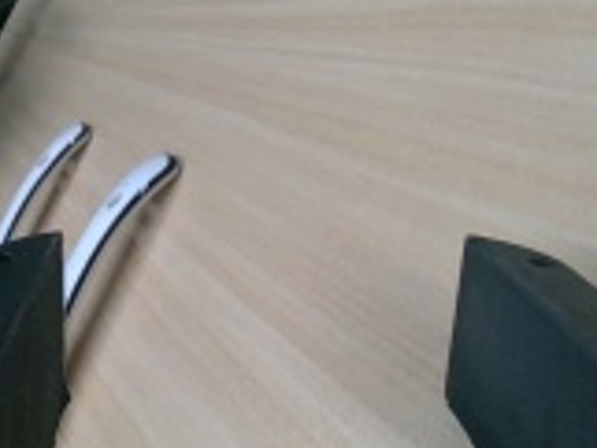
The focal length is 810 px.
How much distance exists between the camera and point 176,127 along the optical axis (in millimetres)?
244

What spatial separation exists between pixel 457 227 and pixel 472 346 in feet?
0.16

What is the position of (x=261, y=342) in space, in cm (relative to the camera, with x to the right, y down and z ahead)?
(-0.8, 2.5, 17.2)

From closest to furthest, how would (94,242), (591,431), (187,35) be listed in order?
1. (591,431)
2. (94,242)
3. (187,35)

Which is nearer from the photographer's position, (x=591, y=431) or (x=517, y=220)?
(x=591, y=431)

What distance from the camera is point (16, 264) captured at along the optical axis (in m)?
0.09

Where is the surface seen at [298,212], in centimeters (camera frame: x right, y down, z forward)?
(-0.1, -0.2, 18.1)

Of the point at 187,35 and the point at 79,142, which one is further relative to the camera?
the point at 79,142

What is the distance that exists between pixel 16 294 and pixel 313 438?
8.1 centimetres

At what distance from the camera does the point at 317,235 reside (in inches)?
6.83

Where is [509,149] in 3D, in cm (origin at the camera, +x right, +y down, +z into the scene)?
(3.5, -1.3, 14.4)

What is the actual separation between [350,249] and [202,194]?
0.213ft

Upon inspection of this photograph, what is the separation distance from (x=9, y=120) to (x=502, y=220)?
12.33 inches

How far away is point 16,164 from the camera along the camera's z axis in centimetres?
35.5

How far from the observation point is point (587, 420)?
0.07 m

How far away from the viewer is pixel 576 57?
0.465ft

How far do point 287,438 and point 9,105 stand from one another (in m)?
0.31

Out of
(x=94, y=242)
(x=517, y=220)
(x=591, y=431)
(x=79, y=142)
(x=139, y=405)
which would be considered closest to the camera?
(x=591, y=431)

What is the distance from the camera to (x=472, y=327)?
0.10 m

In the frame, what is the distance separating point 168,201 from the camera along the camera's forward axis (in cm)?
22.9

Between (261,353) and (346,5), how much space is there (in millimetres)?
88

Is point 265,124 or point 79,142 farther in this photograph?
point 79,142

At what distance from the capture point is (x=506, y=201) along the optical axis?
0.459 feet
